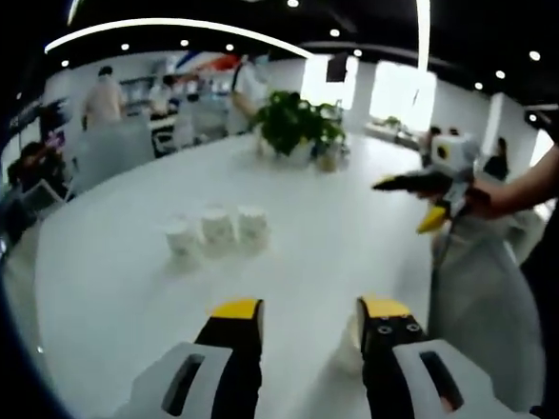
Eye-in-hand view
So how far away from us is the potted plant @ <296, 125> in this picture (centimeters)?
68.3 cm.
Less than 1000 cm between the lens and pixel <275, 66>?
Yes.
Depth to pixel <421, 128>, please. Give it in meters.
3.678 m.
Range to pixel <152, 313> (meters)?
0.251 m.
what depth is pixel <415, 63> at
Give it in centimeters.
307.4 cm.
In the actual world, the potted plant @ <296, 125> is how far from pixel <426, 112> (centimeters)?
478.6 cm.
